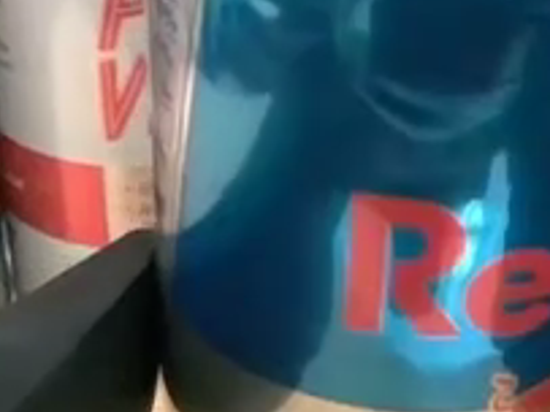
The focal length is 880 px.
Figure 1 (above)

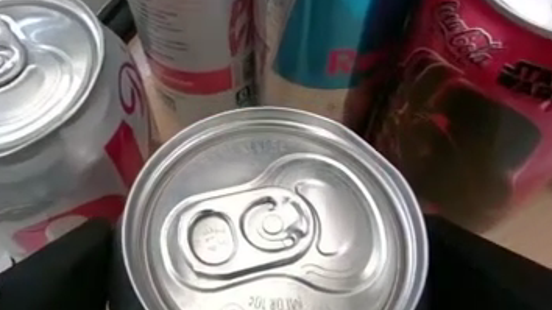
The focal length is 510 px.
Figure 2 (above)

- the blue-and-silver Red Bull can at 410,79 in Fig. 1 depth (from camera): 3 in.
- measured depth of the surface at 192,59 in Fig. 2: 8 in.
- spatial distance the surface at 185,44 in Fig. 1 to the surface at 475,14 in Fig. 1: 1 in.
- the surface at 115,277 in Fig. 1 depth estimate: 4 in.
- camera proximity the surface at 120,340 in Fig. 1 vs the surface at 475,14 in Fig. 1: The surface at 475,14 in Fig. 1.
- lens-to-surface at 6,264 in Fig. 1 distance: 6 in.
